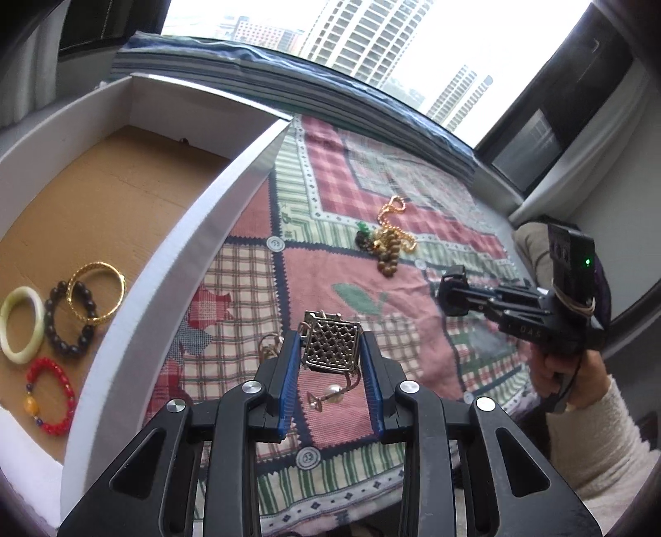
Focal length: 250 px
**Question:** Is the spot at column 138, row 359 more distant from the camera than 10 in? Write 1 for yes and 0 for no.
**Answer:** 0

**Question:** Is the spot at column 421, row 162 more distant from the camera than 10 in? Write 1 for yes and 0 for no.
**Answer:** 1

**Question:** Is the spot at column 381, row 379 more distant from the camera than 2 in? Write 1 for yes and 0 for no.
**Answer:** 1

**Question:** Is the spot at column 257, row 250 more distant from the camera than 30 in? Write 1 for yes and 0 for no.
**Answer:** 0

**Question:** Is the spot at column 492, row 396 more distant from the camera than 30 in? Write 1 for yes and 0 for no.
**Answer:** 0

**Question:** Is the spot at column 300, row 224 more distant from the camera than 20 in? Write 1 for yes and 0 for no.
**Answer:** 0

